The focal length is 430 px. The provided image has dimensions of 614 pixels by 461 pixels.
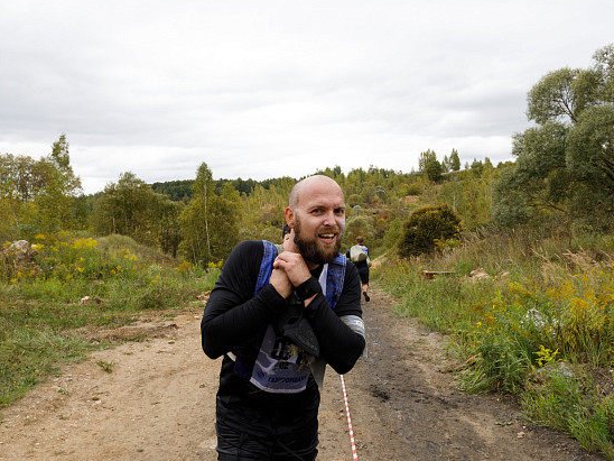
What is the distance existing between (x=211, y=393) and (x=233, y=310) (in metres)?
4.53

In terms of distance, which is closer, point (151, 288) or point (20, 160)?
point (151, 288)

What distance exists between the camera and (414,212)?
22527mm

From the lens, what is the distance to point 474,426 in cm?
450

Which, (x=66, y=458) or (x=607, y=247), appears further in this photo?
(x=607, y=247)

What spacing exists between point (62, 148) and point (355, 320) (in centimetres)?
3015

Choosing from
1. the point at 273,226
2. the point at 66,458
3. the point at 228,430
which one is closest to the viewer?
the point at 228,430

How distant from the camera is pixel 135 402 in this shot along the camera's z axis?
5426 mm

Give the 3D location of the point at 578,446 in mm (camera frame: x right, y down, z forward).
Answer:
(2475, 1969, 3834)

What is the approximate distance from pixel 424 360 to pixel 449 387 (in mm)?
1196

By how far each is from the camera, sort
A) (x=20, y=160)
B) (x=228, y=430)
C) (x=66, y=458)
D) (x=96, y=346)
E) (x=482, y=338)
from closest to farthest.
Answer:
(x=228, y=430)
(x=66, y=458)
(x=482, y=338)
(x=96, y=346)
(x=20, y=160)

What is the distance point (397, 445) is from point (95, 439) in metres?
3.02

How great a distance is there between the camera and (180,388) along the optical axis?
5851mm

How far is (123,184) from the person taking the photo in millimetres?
41952

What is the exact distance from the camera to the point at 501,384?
535cm

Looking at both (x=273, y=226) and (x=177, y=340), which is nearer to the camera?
(x=177, y=340)

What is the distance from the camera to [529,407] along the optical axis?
4576mm

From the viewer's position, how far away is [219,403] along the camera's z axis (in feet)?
6.20

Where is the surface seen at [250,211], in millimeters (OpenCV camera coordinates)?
(-9766, -3301, 74534)

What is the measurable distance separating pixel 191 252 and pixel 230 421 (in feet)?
119

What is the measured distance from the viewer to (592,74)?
60.5ft

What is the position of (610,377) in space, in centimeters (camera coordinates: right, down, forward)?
(312, 151, 432)

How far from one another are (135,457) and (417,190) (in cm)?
7919
